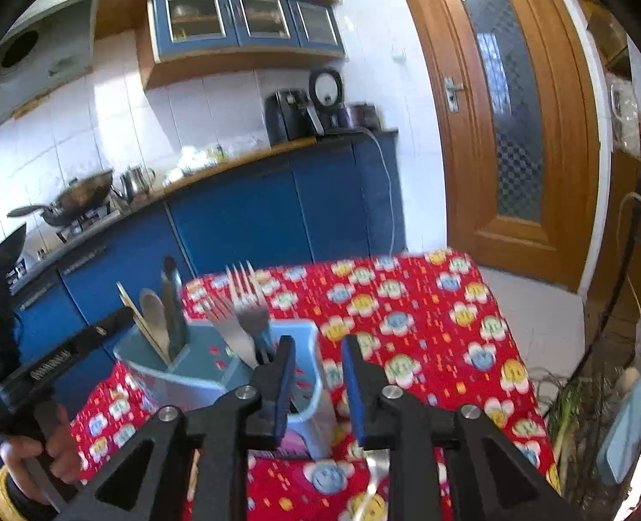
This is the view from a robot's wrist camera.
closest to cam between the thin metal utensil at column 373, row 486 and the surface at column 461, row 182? the thin metal utensil at column 373, row 486
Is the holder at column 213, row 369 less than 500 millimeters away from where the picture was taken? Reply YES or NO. YES
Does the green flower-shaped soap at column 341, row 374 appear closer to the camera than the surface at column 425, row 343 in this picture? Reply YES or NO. green flower-shaped soap not visible
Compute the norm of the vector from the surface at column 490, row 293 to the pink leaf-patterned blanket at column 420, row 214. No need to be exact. not in the image
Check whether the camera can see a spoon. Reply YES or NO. YES
